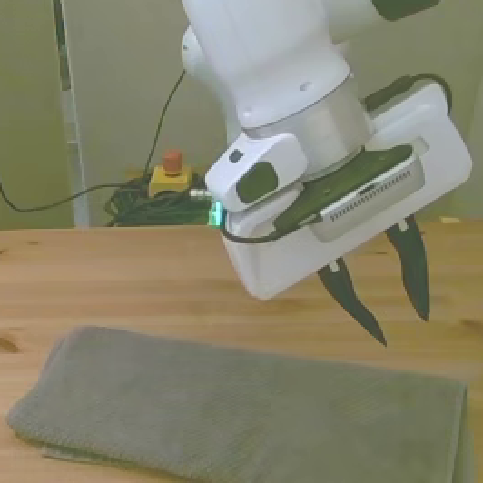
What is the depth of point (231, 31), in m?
0.471
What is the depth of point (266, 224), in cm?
54.1
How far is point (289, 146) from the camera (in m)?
0.499
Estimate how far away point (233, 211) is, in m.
0.517
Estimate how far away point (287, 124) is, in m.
0.494
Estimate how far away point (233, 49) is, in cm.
47.7
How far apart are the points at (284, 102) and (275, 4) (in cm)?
6.3
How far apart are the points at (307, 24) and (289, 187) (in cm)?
11.3
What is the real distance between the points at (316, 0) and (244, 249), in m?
0.178
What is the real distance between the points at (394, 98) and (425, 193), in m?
0.076
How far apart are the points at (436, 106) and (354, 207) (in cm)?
9.3
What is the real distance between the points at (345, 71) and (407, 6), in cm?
7.1
